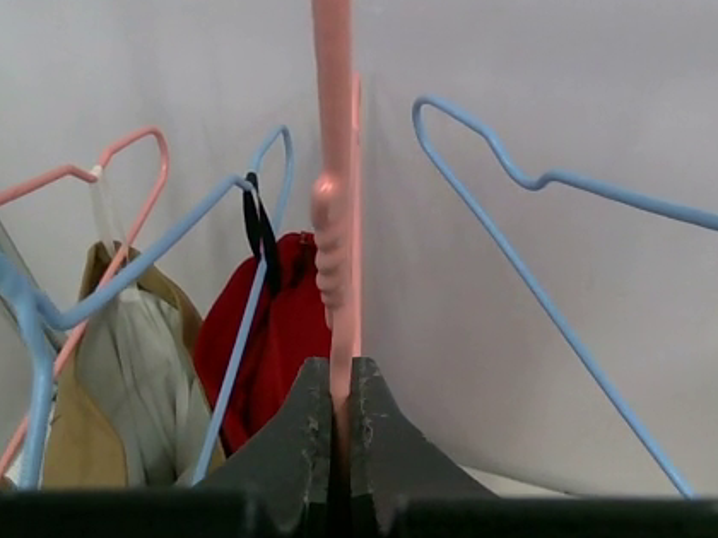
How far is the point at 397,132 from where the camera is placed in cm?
36.8

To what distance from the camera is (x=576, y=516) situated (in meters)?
0.033

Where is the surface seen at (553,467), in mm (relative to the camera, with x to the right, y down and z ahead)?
(164, 168, 561)

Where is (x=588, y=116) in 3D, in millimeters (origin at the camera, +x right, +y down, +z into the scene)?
(111, -74, 325)

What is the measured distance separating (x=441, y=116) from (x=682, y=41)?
11.7 centimetres

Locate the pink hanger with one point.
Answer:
(332, 84)

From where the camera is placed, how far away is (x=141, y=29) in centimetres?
37.6

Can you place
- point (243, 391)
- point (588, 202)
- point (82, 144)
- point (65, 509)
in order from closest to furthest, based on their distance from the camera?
point (65, 509)
point (243, 391)
point (588, 202)
point (82, 144)

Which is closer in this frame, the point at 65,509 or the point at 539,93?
the point at 65,509

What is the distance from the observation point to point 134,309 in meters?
0.345

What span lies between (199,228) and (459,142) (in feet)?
0.697

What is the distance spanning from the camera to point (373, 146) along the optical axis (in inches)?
14.92

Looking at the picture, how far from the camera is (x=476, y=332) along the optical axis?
46.8 cm

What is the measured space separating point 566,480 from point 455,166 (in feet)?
1.098

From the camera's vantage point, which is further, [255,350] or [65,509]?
[255,350]

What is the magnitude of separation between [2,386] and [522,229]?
0.540 metres

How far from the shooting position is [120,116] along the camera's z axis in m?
0.431

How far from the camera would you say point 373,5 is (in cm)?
32.0
